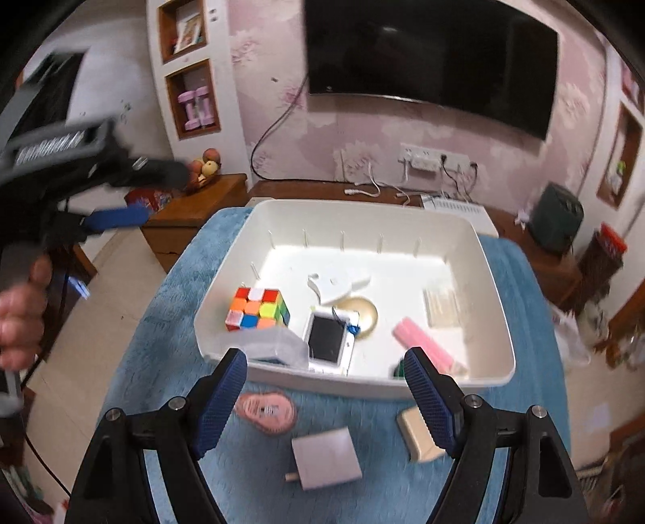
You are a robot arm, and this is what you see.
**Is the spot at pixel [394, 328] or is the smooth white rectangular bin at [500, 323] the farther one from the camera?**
The spot at pixel [394, 328] sits farther back.

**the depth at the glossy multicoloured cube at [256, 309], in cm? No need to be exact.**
The camera is 26 centimetres from the glossy multicoloured cube at [256, 309].

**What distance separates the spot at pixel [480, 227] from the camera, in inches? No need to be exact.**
The spot at pixel [480, 227] sits about 33 inches away.

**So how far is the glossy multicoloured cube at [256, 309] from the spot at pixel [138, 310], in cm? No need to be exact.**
About 130 centimetres.

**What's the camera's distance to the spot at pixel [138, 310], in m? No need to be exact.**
Close to 1.10 metres.

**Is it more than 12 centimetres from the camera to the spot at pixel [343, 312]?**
Yes

